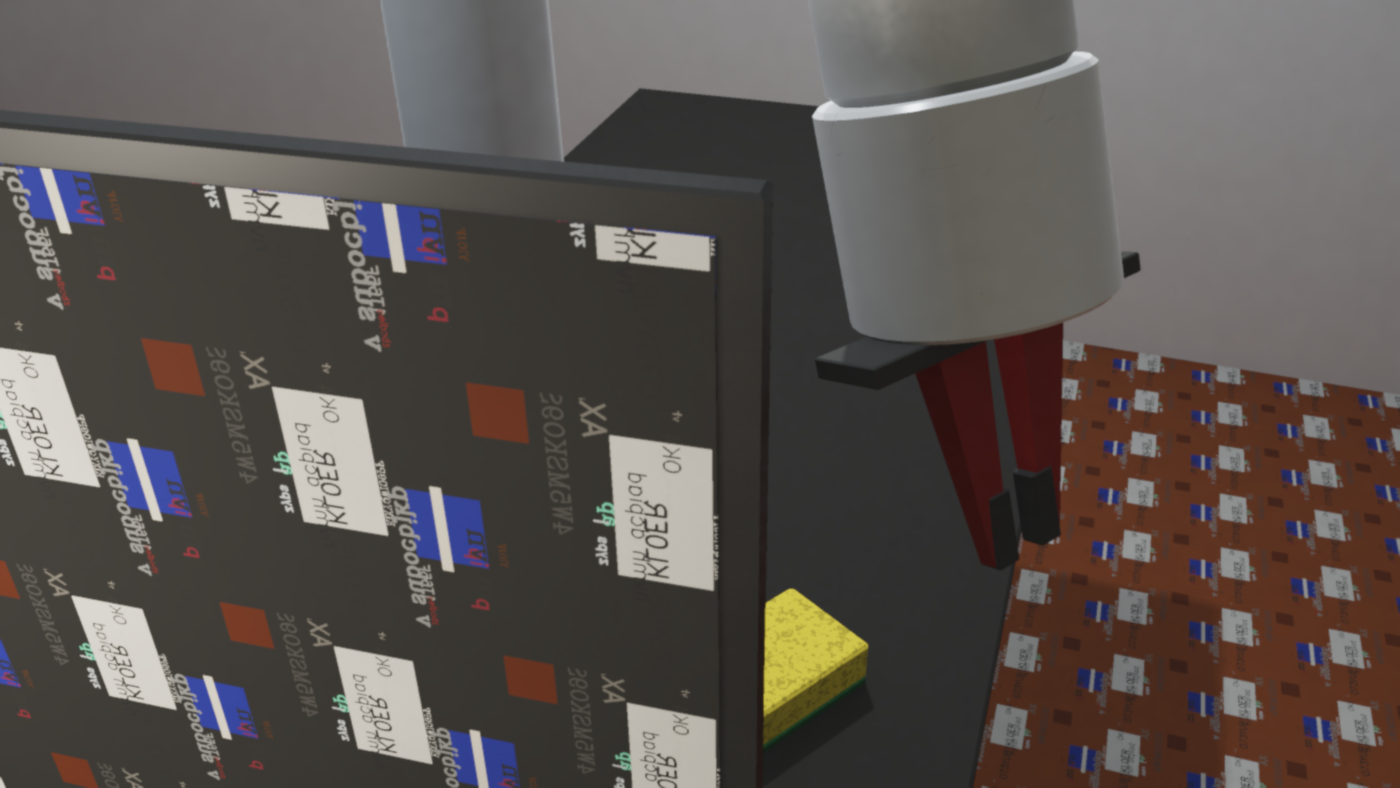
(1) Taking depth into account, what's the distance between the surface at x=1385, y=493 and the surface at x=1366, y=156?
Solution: 26.6 inches
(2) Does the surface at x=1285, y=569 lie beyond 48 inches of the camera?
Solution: yes
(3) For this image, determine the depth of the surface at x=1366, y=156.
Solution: 99.4 inches
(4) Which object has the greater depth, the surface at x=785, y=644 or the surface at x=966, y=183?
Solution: the surface at x=785, y=644
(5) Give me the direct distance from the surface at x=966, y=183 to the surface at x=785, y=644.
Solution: 20.0 inches
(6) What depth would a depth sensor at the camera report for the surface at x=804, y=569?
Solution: 34.3 inches
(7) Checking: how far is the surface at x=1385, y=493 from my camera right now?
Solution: 96.8 inches
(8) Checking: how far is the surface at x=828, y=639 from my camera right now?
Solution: 30.2 inches
